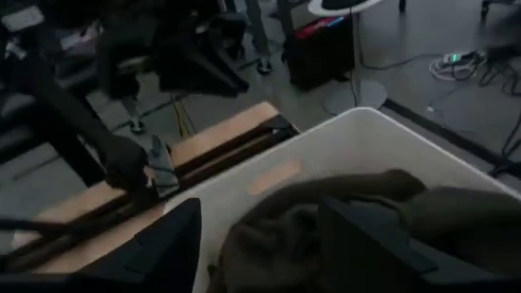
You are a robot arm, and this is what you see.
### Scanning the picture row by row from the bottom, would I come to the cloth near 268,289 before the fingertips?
Yes.

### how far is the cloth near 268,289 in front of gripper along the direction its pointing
14.6 centimetres.

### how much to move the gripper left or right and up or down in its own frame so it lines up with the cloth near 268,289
Right by 2.6 centimetres, then down by 18.1 centimetres.

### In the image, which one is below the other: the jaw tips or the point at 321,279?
The point at 321,279.

